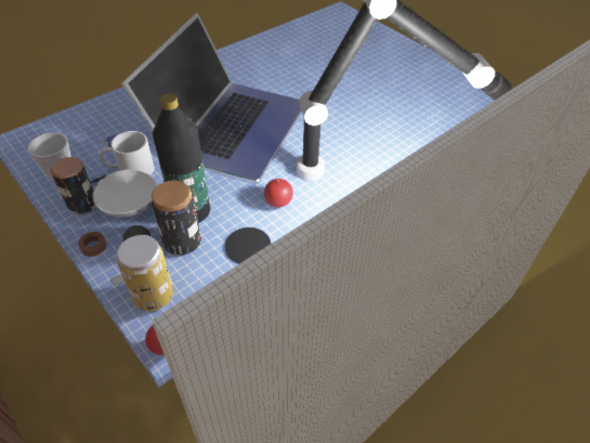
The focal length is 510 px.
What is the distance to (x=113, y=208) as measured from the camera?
117.9 centimetres

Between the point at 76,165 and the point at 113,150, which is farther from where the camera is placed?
the point at 113,150

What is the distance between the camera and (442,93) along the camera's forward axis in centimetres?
150.6

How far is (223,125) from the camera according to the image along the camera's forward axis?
4.497 feet

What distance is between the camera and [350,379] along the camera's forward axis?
3.413 ft

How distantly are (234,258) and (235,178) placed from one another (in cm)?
24.6

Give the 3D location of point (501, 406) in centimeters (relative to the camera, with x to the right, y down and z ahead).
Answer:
(68.7, 61.4, 169.3)

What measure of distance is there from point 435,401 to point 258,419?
1.082 m

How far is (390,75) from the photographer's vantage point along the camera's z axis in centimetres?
156.5

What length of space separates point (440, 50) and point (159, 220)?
2.185 feet

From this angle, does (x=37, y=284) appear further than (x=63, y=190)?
Yes

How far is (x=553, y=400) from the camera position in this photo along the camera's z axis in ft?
5.605

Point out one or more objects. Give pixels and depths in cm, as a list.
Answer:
- jar [177, 217]: 100.3 cm
- can [74, 184]: 110.1 cm
- laptop [214, 104]: 143.1 cm

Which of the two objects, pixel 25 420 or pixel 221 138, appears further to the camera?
pixel 25 420

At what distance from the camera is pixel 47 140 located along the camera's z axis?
4.017ft

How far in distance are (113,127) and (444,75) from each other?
996 mm

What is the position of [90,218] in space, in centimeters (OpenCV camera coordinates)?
(-46.2, -0.8, 116.5)

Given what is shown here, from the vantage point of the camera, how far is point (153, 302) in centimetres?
98.3
